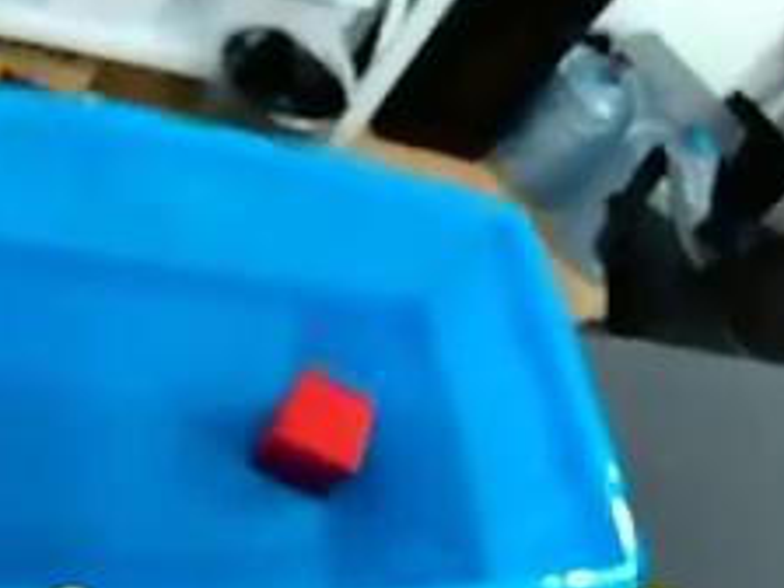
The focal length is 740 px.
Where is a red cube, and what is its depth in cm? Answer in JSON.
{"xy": [316, 435], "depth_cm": 24.8}
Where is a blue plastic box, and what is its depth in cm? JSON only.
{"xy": [138, 271], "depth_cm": 28.2}
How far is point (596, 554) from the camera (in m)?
0.24
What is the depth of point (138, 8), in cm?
121.6
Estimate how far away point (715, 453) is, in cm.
42.6
